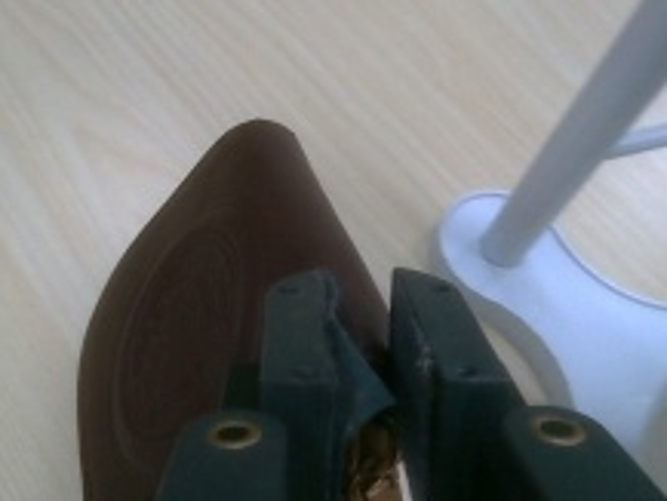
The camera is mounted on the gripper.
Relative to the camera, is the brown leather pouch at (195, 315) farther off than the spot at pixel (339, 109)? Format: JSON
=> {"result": false}
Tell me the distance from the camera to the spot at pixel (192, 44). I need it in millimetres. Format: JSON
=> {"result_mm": 337}
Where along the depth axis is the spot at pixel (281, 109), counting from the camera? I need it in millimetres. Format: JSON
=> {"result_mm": 327}
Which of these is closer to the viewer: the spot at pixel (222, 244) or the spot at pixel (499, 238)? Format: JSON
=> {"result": "spot at pixel (222, 244)"}
